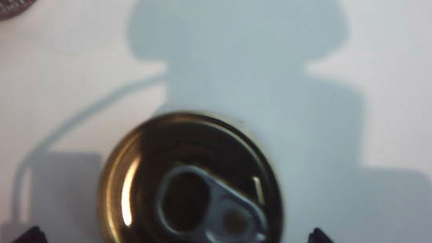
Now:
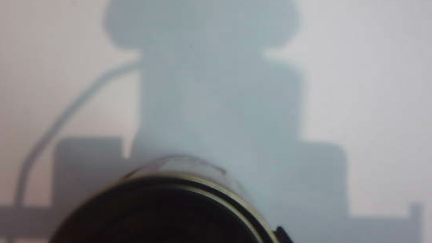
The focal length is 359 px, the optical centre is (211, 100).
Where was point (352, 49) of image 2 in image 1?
out of view
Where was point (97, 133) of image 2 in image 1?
out of view
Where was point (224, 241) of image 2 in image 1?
moved
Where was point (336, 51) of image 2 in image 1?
out of view
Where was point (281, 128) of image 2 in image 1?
out of view
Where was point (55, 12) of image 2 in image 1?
out of view
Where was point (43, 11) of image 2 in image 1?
out of view
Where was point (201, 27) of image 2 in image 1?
out of view
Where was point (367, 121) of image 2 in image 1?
out of view
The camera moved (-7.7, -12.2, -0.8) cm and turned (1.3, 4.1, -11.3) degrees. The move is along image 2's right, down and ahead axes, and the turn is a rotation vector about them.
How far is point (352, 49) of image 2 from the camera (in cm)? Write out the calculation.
Same point in image 1: out of view, so can't triangulate
Depth ≈ 15.6 cm
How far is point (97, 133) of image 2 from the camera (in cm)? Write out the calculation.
Same point in image 1: out of view, so can't triangulate
Depth ≈ 16.0 cm
